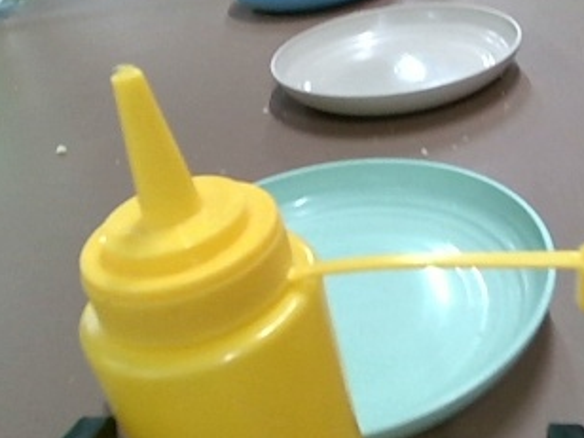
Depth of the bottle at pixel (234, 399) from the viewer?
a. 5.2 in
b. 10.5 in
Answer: a. 5.2 in
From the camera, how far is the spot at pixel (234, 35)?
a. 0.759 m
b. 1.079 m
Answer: a. 0.759 m
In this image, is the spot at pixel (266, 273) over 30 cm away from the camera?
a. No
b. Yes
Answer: a. No
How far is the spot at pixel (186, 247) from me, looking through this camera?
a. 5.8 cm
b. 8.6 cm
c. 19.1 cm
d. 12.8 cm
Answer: d. 12.8 cm
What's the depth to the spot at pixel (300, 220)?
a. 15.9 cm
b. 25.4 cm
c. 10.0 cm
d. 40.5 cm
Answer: d. 40.5 cm
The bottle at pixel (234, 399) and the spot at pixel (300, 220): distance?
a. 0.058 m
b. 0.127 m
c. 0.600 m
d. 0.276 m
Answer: d. 0.276 m
